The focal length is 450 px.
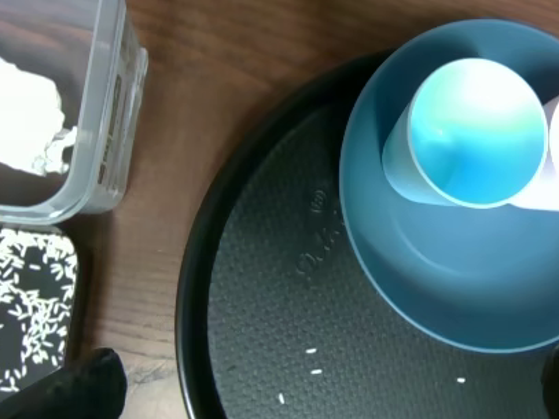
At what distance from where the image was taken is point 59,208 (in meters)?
0.195

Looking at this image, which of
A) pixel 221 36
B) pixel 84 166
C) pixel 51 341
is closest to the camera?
pixel 84 166

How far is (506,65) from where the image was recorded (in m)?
0.279

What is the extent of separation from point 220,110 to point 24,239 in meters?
0.138

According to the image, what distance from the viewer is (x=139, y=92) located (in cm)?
28.4

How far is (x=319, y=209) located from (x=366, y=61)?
0.101m

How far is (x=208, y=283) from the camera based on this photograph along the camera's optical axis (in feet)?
0.921

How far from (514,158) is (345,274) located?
0.125 meters

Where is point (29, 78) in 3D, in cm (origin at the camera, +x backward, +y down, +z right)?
(-26.2, -7.2, -13.6)

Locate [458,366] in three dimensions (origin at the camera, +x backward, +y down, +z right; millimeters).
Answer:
(-289, 107, 121)

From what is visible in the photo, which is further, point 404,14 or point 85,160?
point 404,14

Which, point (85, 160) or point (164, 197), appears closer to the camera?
point (85, 160)

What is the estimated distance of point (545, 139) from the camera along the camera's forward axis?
0.215 meters

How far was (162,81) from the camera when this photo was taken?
29.6cm

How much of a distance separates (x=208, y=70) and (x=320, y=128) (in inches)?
3.23

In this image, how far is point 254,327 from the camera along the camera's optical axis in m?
0.283

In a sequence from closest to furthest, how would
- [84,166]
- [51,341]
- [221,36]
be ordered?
[84,166] → [51,341] → [221,36]

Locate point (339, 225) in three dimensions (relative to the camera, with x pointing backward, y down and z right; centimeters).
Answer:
(-29.2, 1.1, 4.0)

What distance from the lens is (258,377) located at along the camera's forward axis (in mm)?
280

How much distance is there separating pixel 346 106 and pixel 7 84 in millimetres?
196

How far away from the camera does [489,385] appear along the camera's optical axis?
0.290 meters

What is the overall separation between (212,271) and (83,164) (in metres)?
0.108

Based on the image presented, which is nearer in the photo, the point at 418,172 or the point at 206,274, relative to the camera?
the point at 418,172
